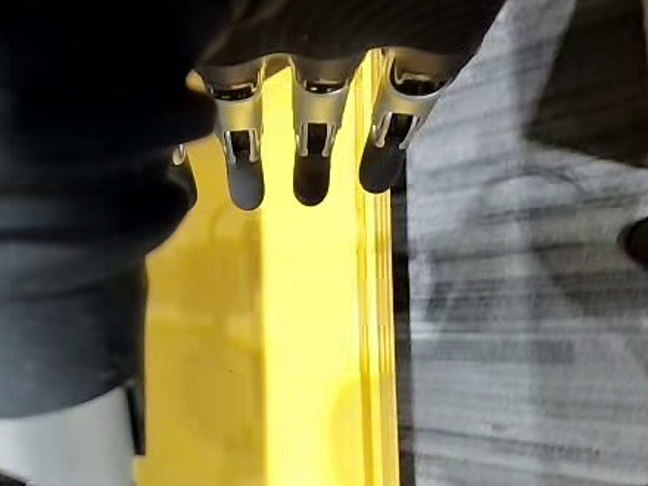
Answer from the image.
The camera is separated from point (433, 377) by 61.9 centimeters.
Point (358, 455) has a depth from the camera of 44.2 centimeters.
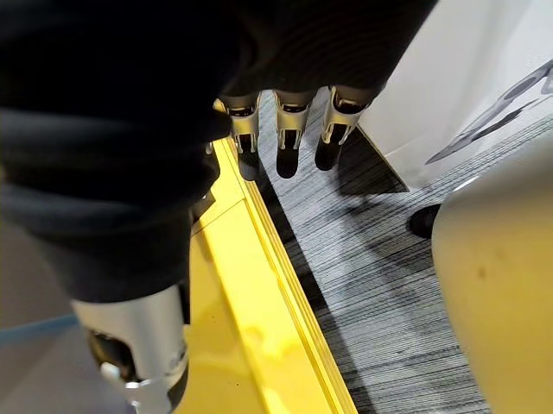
The camera is separated from point (301, 365) by 43.2 centimeters.
Point (460, 132) has a depth from the camera of 27.0 centimeters.
